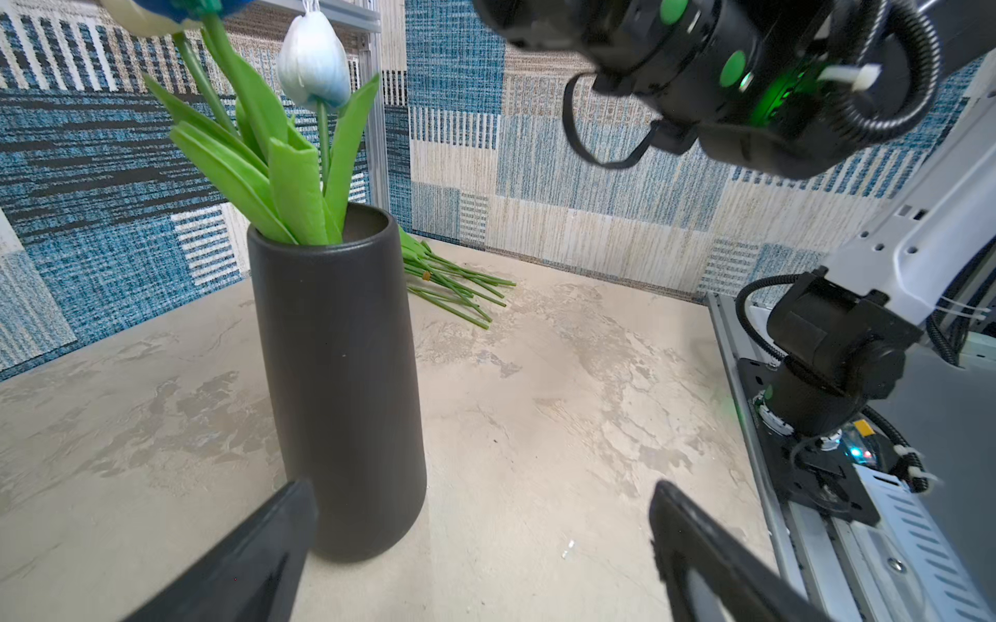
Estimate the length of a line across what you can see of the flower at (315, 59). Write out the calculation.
Real span ≈ 3.3 cm
Opposite edges: (277, 65), (345, 55)
Span in the image = √((345 - 277)² + (65 - 55)²) = 69 px
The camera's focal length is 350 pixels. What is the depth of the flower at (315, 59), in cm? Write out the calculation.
Depth = focal length × real span / span in the image = 350 × 3.3 / 69 = 16.7 cm
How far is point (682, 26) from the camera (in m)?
0.164
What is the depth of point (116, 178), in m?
0.438
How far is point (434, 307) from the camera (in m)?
0.537
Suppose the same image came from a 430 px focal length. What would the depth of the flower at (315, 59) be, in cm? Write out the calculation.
Depth = focal length × real span / span in the image = 430 × 3.3 / 69 = 20.6 cm
